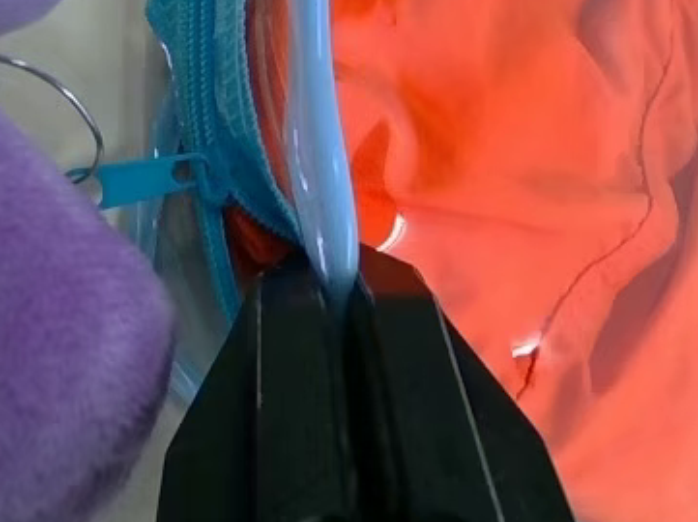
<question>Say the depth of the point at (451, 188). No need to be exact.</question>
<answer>126 millimetres</answer>
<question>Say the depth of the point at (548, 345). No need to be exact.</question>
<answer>135 millimetres</answer>
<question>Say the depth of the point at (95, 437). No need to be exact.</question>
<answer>77 millimetres</answer>
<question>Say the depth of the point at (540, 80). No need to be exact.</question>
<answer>144 millimetres</answer>
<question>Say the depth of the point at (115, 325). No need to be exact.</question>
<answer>78 millimetres</answer>
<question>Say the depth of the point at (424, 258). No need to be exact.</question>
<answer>121 millimetres</answer>
